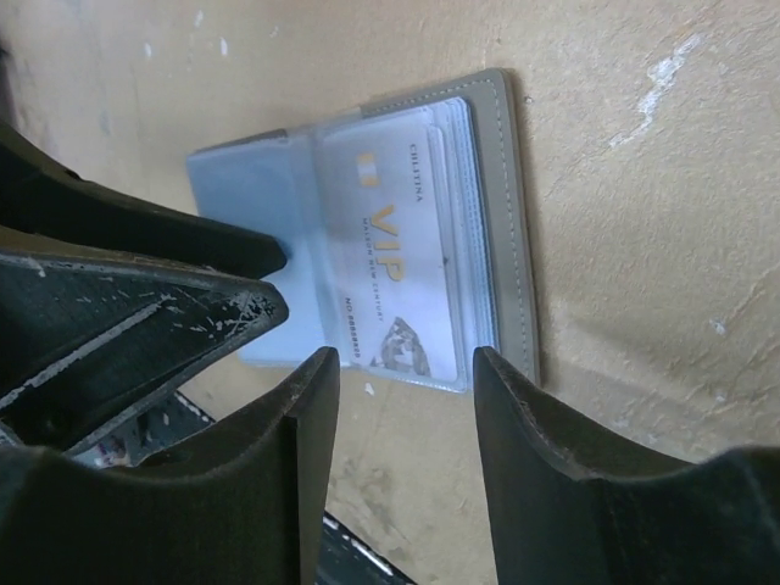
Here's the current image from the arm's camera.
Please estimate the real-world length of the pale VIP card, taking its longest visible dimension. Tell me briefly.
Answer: 0.090 metres.
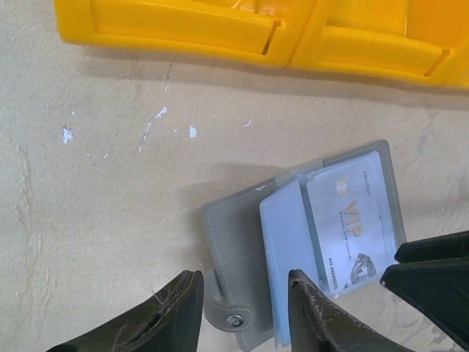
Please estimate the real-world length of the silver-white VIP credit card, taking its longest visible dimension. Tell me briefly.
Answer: 0.092 metres.
